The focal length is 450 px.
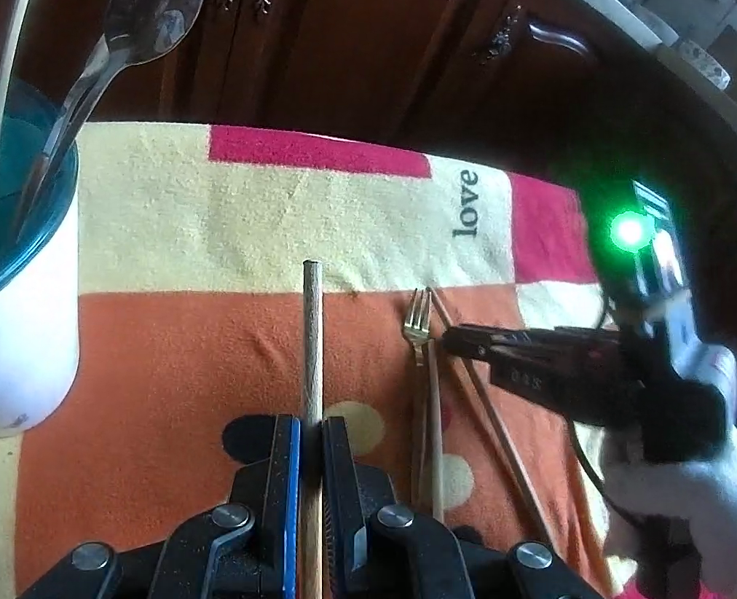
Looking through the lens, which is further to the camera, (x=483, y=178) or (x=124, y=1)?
(x=483, y=178)

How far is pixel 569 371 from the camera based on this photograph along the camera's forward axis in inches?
6.89

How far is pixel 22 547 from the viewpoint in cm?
13.0

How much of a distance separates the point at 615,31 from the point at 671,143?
9.42 inches

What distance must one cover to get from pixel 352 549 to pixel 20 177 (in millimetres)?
172

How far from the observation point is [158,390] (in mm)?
205

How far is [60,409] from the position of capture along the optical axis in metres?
0.18

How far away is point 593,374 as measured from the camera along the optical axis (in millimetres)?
170

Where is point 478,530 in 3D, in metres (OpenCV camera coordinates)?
(0.066, 0.128, 0.226)

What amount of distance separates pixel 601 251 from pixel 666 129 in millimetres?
801

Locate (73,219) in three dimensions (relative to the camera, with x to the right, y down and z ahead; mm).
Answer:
(-97, -28, 125)

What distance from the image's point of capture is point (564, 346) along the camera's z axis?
0.675 feet

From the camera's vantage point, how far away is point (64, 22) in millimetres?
422

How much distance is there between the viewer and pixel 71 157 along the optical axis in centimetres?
12.4

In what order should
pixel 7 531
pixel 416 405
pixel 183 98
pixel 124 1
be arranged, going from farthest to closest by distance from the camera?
pixel 183 98 > pixel 416 405 > pixel 7 531 > pixel 124 1

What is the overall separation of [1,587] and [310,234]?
0.27 m

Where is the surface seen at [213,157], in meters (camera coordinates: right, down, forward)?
(-0.093, -0.089, 0.255)

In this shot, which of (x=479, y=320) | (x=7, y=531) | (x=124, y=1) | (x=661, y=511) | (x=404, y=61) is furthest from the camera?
(x=404, y=61)

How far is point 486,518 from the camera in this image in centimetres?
23.2

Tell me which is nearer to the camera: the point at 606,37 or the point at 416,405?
the point at 416,405

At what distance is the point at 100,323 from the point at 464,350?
210 millimetres

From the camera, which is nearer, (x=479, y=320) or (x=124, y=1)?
(x=124, y=1)

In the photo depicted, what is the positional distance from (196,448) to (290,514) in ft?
0.46
